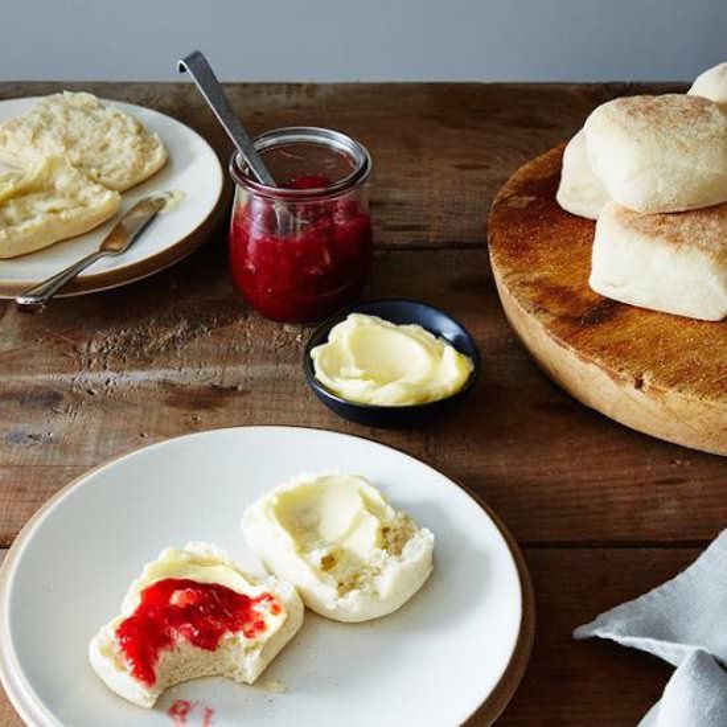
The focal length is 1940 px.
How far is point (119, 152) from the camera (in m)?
1.02
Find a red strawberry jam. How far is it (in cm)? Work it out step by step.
Pixel: (187, 620)
Opposite edges: (118, 640), (272, 596)
Size in pixels = sqrt((272 - 118)^2 + (640 - 596)^2) = 160 px
Actual size ≈ 6.1 cm
Depth = focal length * actual size / size in pixels = 1940 * 6.1 / 160 = 74.0 cm
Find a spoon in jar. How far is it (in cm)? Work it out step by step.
Pixel: (225, 113)
Opposite edges: (189, 54), (270, 185)
Size in pixels = sqrt((270 - 189)^2 + (185 - 54)^2) = 154 px
Actual size ≈ 7.4 cm
Depth = focal length * actual size / size in pixels = 1940 * 7.4 / 154 = 93.2 cm
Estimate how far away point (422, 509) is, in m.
0.80
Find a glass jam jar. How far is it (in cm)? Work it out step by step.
Pixel: (302, 225)
Opposite edges: (291, 321), (313, 127)
Size in pixels = sqrt((313 - 291)^2 + (321 - 127)^2) = 195 px
Actual size ≈ 9.3 cm
Depth = focal length * actual size / size in pixels = 1940 * 9.3 / 195 = 92.5 cm
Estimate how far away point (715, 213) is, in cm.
87.6
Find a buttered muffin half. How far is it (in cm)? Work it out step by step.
Pixel: (340, 545)
Opposite edges: (250, 505), (423, 582)
Size in pixels = sqrt((423 - 250)^2 + (582 - 505)^2) = 189 px
Actual size ≈ 7.5 cm
Depth = focal length * actual size / size in pixels = 1940 * 7.5 / 189 = 77.0 cm
